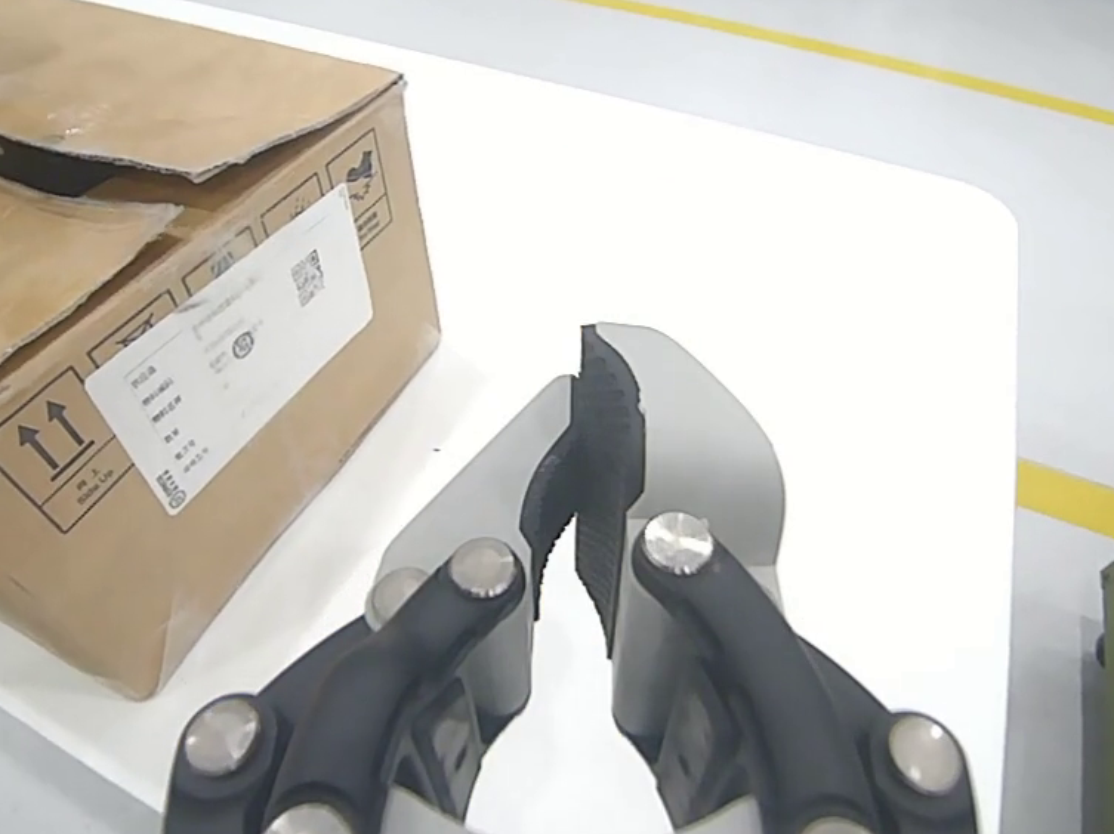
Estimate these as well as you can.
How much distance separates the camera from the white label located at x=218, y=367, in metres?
0.264 metres
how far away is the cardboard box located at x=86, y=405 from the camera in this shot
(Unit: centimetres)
21.8 centimetres
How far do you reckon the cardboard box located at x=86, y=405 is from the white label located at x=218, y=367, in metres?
0.051 metres
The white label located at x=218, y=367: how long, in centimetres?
12.2 centimetres
